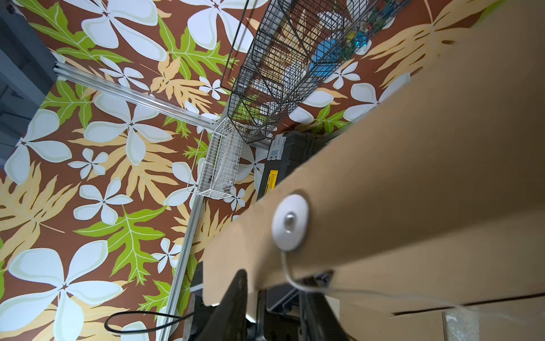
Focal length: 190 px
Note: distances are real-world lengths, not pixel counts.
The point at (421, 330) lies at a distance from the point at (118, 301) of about 789 millimetres.
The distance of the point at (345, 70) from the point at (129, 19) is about 542 millimetres.
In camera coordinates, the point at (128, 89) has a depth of 700 millimetres.
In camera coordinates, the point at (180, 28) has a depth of 454 millimetres.
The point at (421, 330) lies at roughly 355 millimetres from the camera.
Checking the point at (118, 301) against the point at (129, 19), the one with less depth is the point at (129, 19).
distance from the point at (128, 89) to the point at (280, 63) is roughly 582 millimetres
